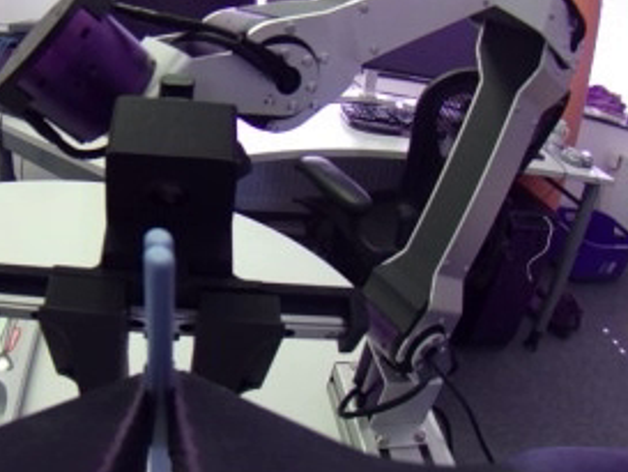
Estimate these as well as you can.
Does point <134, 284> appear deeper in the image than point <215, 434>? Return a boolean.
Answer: True
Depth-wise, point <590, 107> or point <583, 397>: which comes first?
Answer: Point <583, 397> sits closer.
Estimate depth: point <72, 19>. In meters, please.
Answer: The depth is 0.181 m.
